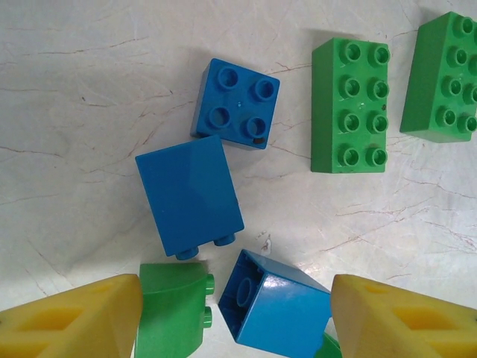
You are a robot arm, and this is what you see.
If the blue brick at pixel (276,309) should be pushed toward the green brick at pixel (350,89), do the fingers go on its right or left side in the camera image? left
Drag the green brick at pixel (350,89) horizontally toward the nearest side edge of the frame. Which of its sides is at the front, left or right? right
